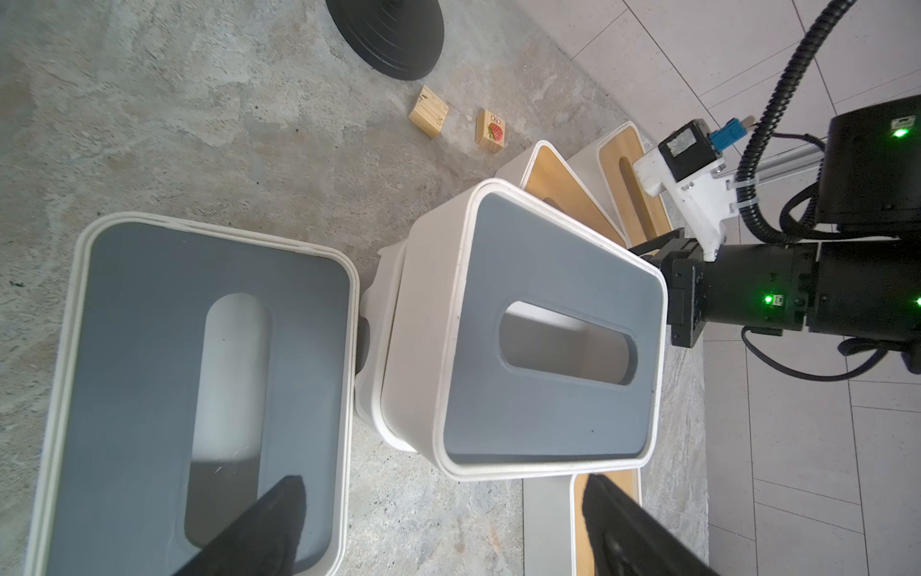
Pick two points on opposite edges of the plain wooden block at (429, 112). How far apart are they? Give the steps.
True size ~ 3.3 cm
Opposite edges: (421, 129), (437, 97)
Size in pixels = sqrt((437 - 421)**2 + (129 - 97)**2) = 36 px
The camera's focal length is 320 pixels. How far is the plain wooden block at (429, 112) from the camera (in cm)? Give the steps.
Depth = focal length * true size / size in pixels = 320 * 3.3 / 36 = 29.3 cm
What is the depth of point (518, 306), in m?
0.159
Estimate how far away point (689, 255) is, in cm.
24.9
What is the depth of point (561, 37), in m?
0.458
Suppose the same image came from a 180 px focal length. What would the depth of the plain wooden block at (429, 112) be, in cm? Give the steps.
Depth = focal length * true size / size in pixels = 180 * 3.3 / 36 = 16.5 cm
